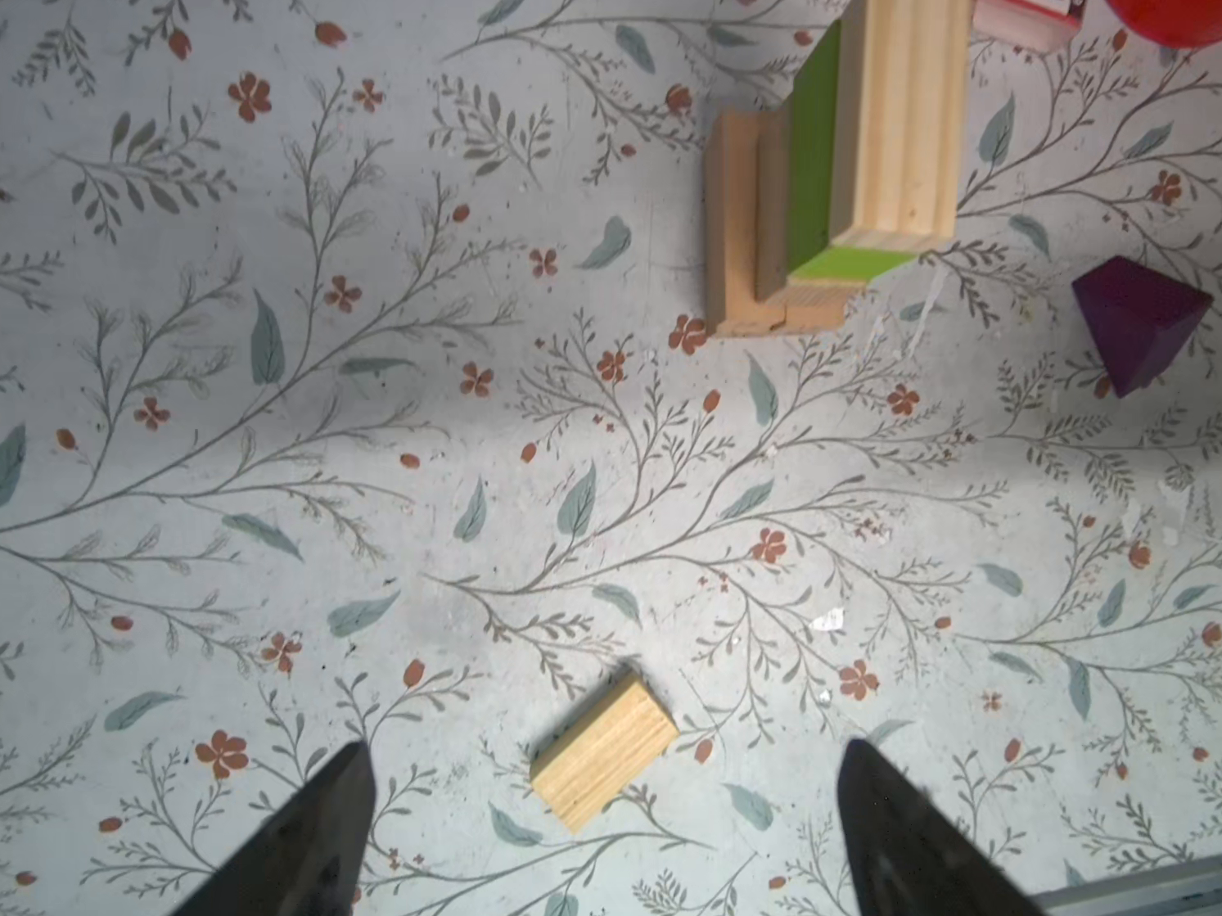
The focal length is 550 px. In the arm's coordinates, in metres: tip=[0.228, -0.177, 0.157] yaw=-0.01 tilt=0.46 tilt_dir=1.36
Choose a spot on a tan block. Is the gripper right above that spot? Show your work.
Tan block: at (623, 733)
Where the gripper would land: (566, 578)
Error right in the image ≈ 0.023 m
Error up in the image ≈ -0.060 m
Image right, in the arm's axes = (cos(yaw), sin(yaw)) = (cos(-0.01), sin(-0.01)) = (1.000, -0.010)
Image up, in the arm's axes = (-sin(yaw), cos(yaw)) = (0.010, 1.000)
Move = error right · image right + error up · image up = 0.023 · (1.000, -0.010) + (-0.060) · (0.010, 1.000) = (0.022, -0.060) m
Goal = tip + move = (0.228, -0.177) + (0.022, -0.060) = (0.250, -0.237) m
Distance to move = √(0.022² + (-0.060)²) = 0.064 m
Lined up (within 0.02 m)? 0.064 ≥ 0.02, so no
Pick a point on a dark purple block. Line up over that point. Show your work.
Dark purple block: at (1141, 309)
Where the gripper would land: (566, 578)
Error right in the image ≈ 0.251 m
Error up in the image ≈ 0.109 m
Image right, in the arm's axes = (cos(yaw), sin(yaw)) = (cos(-0.01), sin(-0.01)) = (1.000, -0.010)
Image up, in the arm's axes = (-sin(yaw), cos(yaw)) = (0.010, 1.000)
Move = error right · image right + error up · image up = 0.251 · (1.000, -0.010) + 0.109 · (0.010, 1.000) = (0.252, 0.106) m
Goal = tip + move = (0.228, -0.177) + (0.252, 0.106) = (0.480, -0.071) m
Distance to move = √(0.252² + 0.106²) = 0.273 m
Lined up before the move (within 0.02 m)? 0.273 ≥ 0.02, so no
